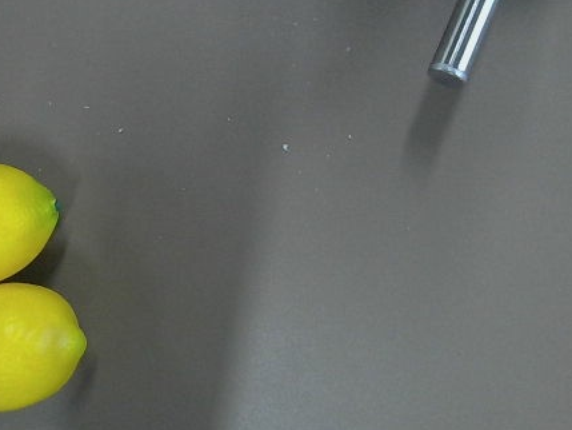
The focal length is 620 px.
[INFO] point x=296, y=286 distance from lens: 359 mm
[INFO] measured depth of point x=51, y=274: 365 mm
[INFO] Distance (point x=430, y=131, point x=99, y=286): 212 mm
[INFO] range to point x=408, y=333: 358 mm
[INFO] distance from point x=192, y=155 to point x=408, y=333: 160 mm
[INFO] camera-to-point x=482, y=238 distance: 352 mm
